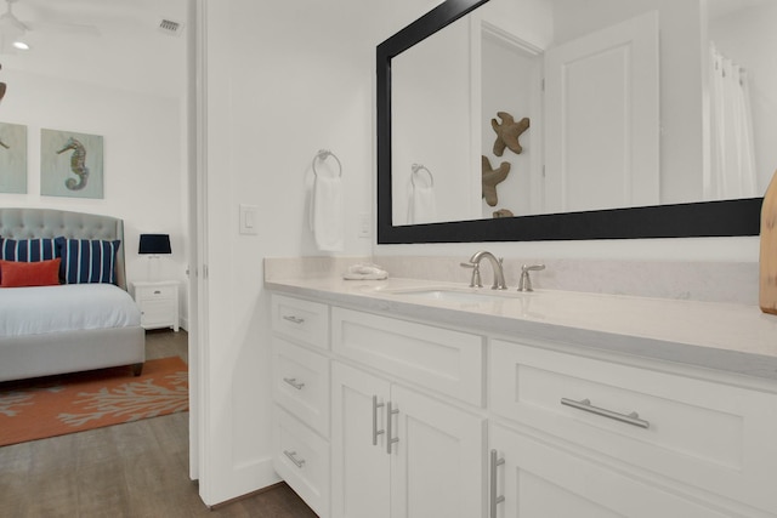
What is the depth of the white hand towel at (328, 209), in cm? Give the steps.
Edge pixels: (328, 176), (328, 252)
Actual span: about 33.1 cm
Span in pixels = 252 - 176 = 76 px
Focal length: about 450 px
Depth = focal length * actual span / span in pixels = 450 * 33.1 / 76 = 196.0 cm
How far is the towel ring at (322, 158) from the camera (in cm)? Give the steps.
Edge pixels: (311, 164), (342, 164)
Actual span: about 13.8 cm
Span in pixels = 342 - 311 = 31 px
Depth = focal length * actual span / span in pixels = 450 * 13.8 / 31 = 200.3 cm
